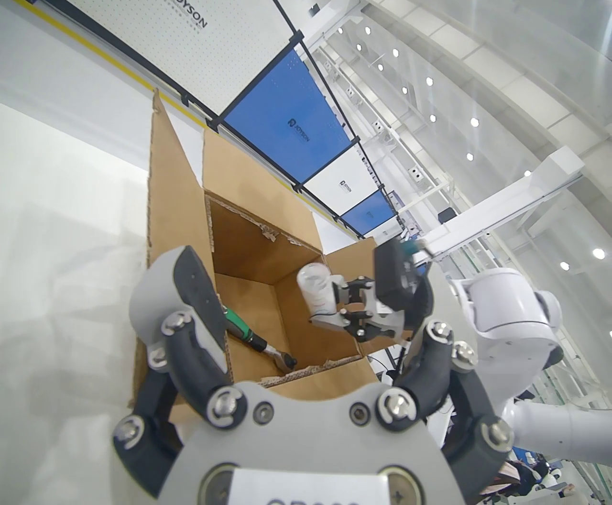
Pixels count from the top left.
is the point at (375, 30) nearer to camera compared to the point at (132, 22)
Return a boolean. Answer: false
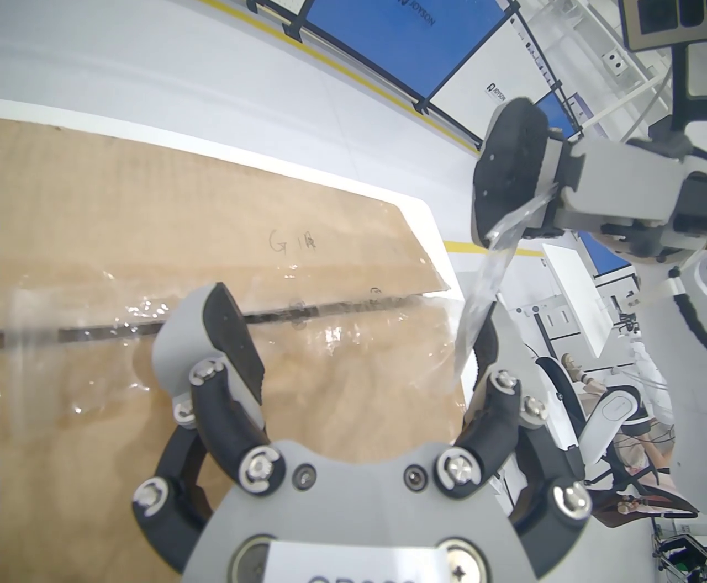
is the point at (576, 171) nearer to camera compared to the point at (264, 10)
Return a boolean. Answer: true
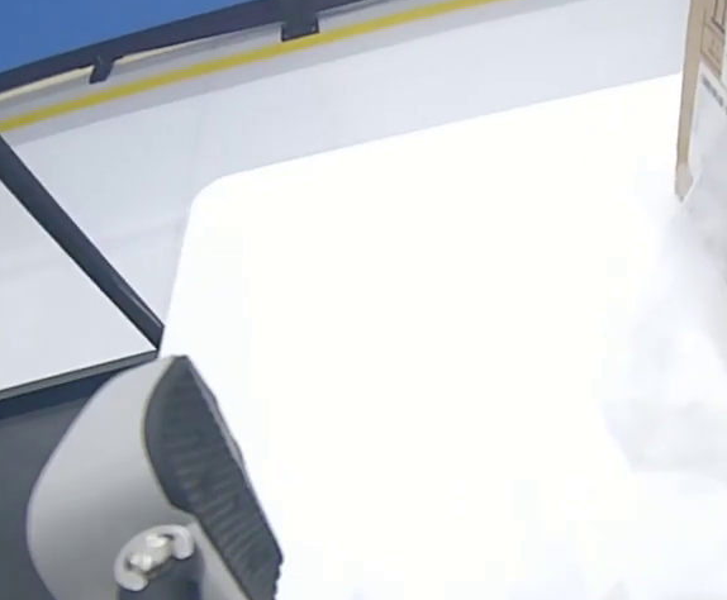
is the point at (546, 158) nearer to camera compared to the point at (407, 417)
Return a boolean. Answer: false
